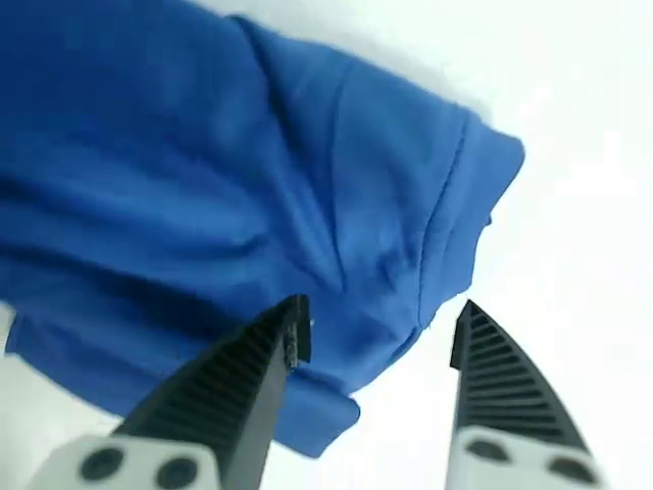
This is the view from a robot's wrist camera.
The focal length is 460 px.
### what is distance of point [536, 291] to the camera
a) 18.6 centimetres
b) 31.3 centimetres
a

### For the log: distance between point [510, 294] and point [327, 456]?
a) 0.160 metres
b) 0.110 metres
b

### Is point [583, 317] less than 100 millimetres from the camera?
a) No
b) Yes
a

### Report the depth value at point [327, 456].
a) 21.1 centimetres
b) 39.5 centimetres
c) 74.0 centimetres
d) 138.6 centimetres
a

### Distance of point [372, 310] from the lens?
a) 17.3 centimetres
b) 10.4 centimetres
a

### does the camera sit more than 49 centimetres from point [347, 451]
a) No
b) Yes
a

